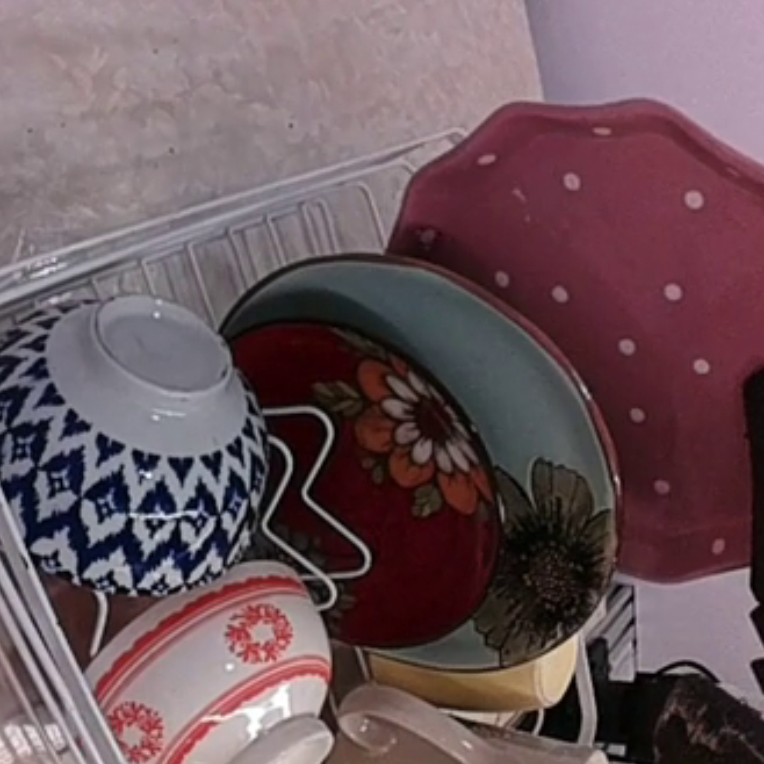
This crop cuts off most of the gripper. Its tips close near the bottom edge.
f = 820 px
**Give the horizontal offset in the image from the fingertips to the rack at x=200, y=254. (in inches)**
left: 2 inches

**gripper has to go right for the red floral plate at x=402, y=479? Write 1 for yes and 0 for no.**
1

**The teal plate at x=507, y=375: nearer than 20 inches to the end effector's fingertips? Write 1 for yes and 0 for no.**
1

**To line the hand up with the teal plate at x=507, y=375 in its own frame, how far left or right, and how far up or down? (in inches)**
right: 3 inches, down: 2 inches

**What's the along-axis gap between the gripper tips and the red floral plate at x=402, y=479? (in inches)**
7 inches

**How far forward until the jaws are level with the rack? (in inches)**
13 inches

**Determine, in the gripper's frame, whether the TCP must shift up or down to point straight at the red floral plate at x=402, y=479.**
down

